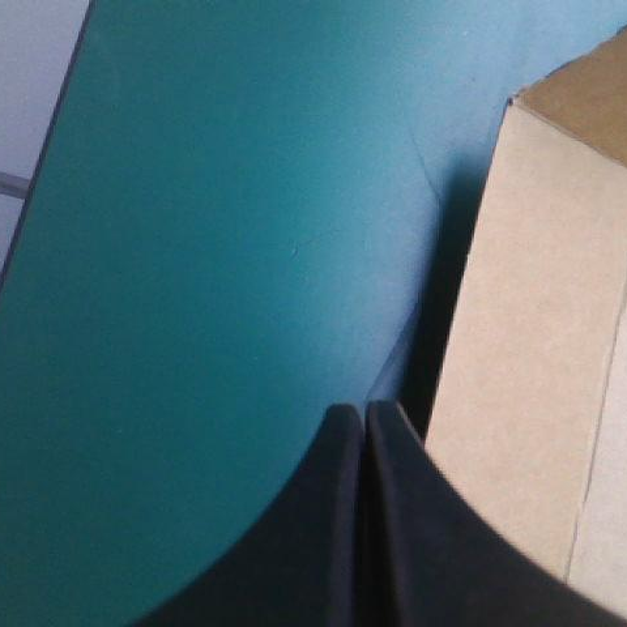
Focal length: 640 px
- the teal-green cover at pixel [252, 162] distance from fingertips (cm): 20.1
